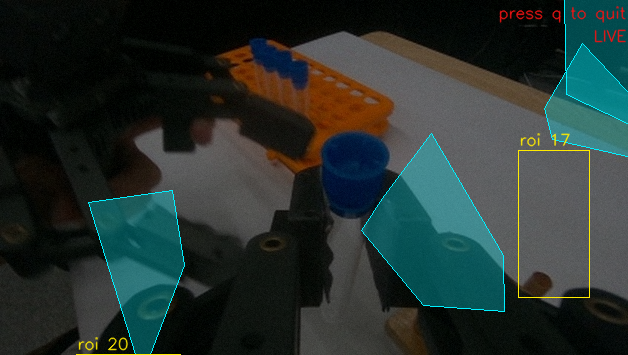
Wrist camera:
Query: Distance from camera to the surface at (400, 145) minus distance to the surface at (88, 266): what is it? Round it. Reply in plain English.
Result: Relative to the camera, the surface at (400, 145) is deeper than the surface at (88, 266) by 9 centimetres.
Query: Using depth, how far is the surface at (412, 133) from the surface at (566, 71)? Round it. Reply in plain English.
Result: Measured point to point, the surface at (412, 133) and the surface at (566, 71) are 190 centimetres apart.
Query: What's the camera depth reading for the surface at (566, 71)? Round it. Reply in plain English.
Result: The depth at the surface at (566, 71) is 171 centimetres.
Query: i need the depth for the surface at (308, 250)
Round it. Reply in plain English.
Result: The surface at (308, 250) lies at roughly 7 centimetres from the camera.
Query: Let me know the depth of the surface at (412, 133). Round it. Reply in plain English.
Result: The distance between the lens and the surface at (412, 133) is 37 centimetres.
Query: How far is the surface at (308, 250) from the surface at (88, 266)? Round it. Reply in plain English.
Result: Taking depth into account, the surface at (308, 250) and the surface at (88, 266) are 27 centimetres apart.
